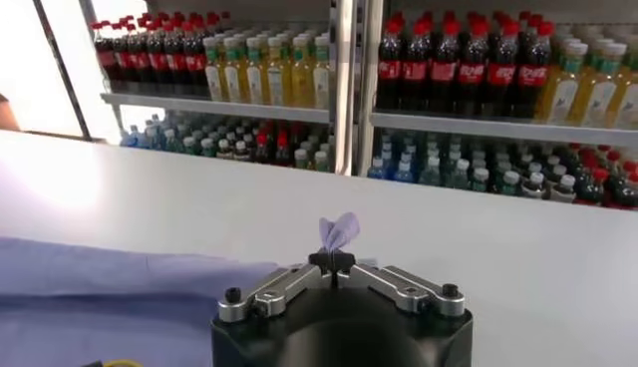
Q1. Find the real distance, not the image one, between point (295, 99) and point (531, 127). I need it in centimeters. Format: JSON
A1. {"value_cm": 65.5}

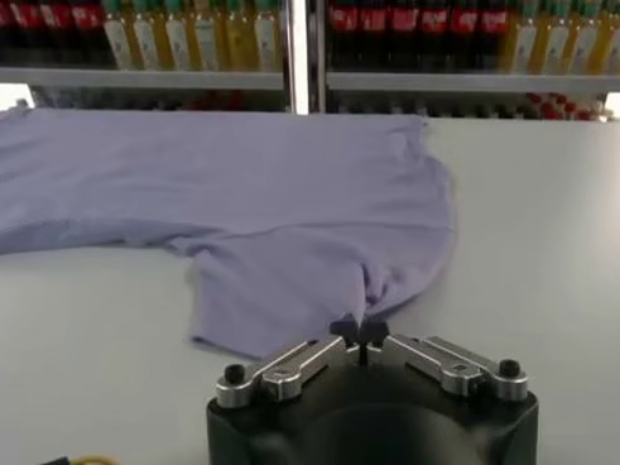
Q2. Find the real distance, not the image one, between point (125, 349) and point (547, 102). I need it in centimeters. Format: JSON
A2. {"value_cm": 131.0}

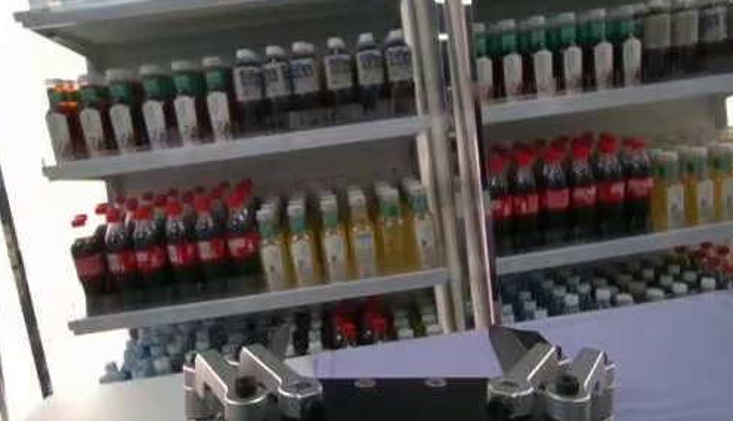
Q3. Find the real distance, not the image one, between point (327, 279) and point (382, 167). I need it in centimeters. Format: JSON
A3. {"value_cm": 46.6}

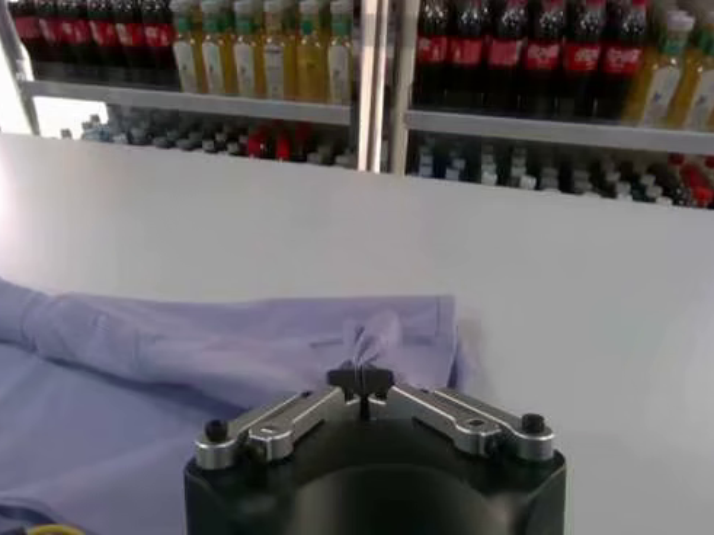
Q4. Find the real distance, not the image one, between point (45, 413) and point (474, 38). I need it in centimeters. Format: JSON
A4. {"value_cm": 94.6}

